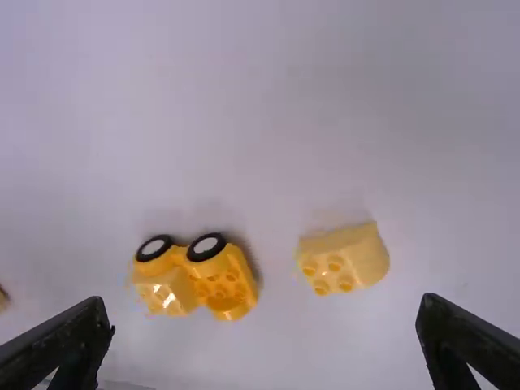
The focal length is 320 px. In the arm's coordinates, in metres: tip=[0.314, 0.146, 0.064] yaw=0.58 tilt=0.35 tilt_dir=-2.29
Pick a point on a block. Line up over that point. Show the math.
Block: pixel (342, 258)
Where the gripper would land: (323, 173)
Gap right in the image ≈ 0.017 m
Gap up in the image ≈ -0.041 m
Image right, in the arm's axes = (cos(yaw), sin(yaw)) = (cos(0.58), sin(0.58)) = (0.836, 0.548)
Image up, in the arm's axes = (-sin(yaw), cos(yaw)) = (-0.548, 0.836)
Move = gap right × image right + gap up × image up = 0.017 × (0.836, 0.548) + (-0.041) × (-0.548, 0.836) = (0.037, -0.025) m
Goal = tip + move = (0.314, 0.146) + (0.037, -0.025) = (0.351, 0.121) m
Length of the move = √(0.037² + (-0.025)²) = 0.045 m
Already lined up (within 0.02 m)? 0.045 ≥ 0.02, so no
